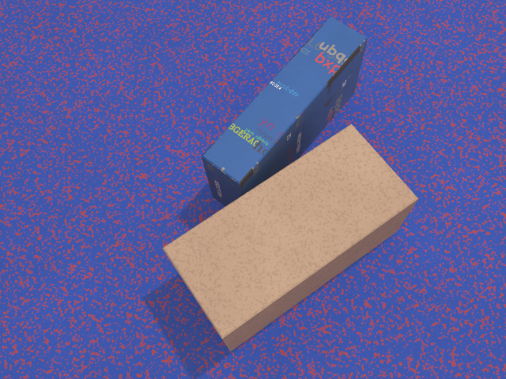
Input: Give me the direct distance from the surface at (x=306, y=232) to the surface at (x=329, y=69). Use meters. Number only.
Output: 0.10
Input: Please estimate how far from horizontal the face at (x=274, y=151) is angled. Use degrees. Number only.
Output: 89
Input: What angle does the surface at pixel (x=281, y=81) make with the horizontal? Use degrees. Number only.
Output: 0
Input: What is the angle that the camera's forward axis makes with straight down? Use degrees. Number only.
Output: 23
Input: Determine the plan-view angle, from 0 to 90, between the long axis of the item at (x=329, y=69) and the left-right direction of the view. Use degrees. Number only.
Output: 51
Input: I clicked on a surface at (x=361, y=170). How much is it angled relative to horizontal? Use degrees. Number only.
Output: 0
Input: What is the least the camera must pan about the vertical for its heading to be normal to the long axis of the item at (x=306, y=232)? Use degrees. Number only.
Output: 35
